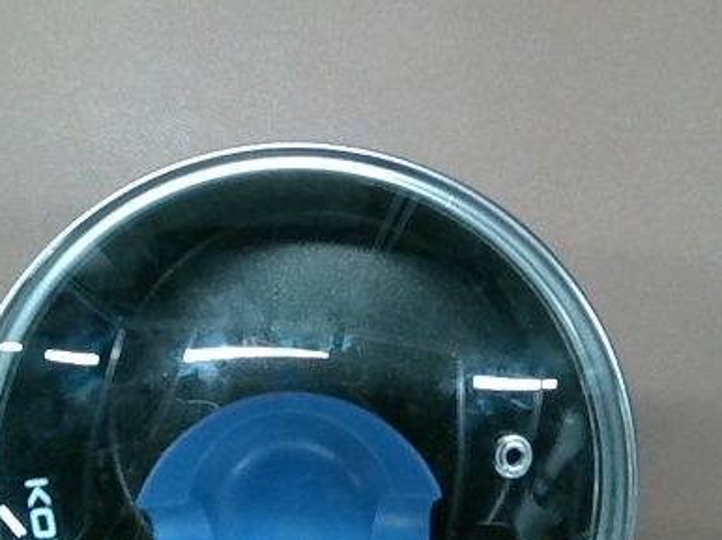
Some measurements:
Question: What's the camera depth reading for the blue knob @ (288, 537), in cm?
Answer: 14.1

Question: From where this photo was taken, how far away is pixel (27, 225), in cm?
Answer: 26.3

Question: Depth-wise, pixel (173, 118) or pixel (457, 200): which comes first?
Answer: pixel (457, 200)

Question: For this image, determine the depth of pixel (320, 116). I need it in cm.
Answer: 26.8

